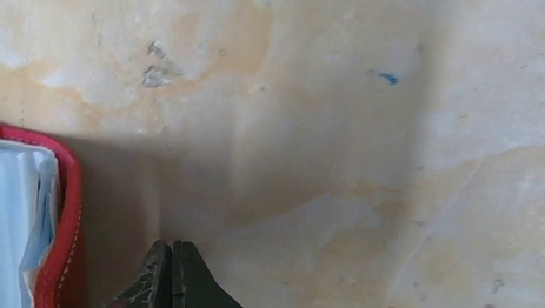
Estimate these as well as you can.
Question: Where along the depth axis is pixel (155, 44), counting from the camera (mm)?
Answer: It's about 134mm away.

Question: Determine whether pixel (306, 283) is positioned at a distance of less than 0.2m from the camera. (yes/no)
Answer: yes

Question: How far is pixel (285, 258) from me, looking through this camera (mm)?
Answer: The depth is 140mm.

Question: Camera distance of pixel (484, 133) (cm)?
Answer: Around 11.8cm.

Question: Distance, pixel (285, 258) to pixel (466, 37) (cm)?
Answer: 6.9cm

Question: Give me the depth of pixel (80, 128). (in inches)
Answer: About 5.8in from the camera.

